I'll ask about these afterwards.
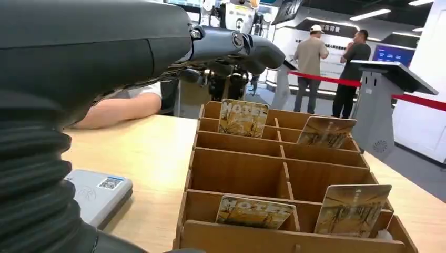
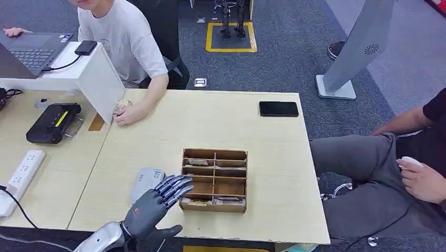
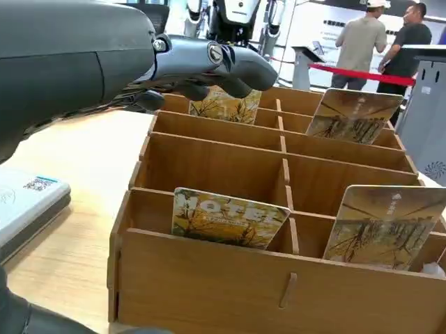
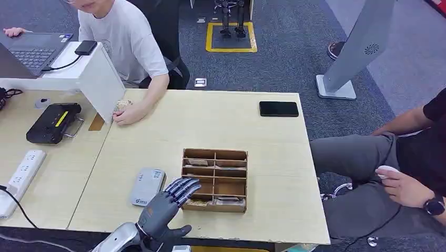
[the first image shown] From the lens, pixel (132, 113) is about 535 mm away.
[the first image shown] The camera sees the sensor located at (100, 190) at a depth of 217 mm.
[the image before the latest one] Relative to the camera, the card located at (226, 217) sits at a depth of 124 mm.
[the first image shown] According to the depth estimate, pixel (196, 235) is 151 mm from the camera.
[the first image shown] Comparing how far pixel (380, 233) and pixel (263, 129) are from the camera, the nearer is pixel (380, 233).
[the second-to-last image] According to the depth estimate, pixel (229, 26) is 1979 mm from the camera.
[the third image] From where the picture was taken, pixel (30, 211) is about 184 mm away.
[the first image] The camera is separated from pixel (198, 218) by 172 mm.
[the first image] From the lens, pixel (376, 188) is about 152 mm away.
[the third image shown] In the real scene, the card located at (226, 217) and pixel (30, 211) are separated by 140 mm, point to point.
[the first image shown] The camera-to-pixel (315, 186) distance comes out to 211 mm.
